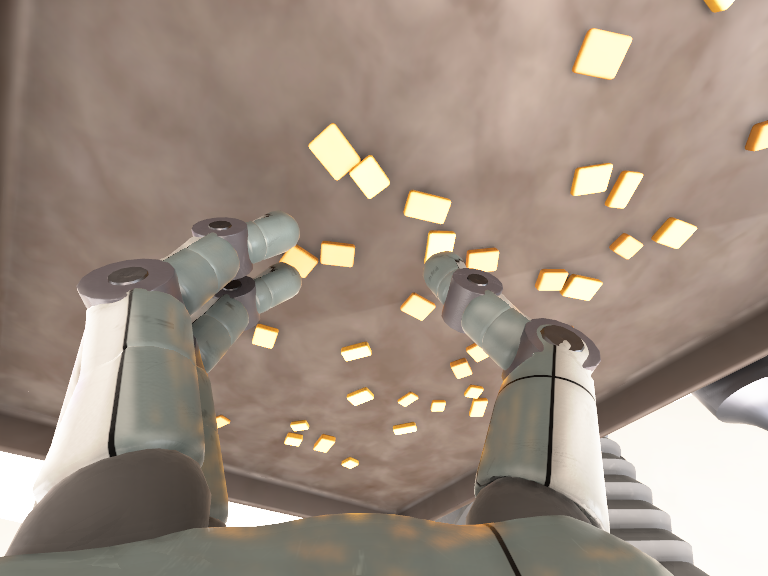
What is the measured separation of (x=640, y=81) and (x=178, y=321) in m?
0.220

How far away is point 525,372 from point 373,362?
0.624 ft

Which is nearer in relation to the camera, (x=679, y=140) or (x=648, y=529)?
(x=679, y=140)

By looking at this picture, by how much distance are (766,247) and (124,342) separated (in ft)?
1.142

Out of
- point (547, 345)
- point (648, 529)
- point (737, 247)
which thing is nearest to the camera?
point (547, 345)

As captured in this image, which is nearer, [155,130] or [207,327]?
[207,327]

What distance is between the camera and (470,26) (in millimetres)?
133

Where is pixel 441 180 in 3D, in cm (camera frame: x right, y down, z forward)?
(3.3, -6.2, 17.0)

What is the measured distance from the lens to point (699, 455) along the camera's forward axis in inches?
47.76

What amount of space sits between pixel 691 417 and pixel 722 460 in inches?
6.84

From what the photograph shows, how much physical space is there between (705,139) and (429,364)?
224 millimetres

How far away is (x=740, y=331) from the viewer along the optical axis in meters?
0.237

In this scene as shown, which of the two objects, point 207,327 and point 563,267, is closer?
point 207,327

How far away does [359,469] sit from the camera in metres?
0.357

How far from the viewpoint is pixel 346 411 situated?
0.953 ft

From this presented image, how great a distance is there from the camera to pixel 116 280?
0.064 meters

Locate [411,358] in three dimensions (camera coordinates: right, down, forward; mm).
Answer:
(23, 60, 252)

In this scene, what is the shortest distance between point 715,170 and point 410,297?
0.640 ft

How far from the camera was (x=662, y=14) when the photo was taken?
0.438 feet

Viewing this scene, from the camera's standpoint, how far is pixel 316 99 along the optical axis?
146 mm

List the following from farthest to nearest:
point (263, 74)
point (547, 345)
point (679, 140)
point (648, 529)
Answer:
point (648, 529)
point (679, 140)
point (263, 74)
point (547, 345)

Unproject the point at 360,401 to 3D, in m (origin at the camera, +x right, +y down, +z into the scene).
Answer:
(-0.022, 0.105, 0.274)

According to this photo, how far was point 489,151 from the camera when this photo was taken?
0.163 metres
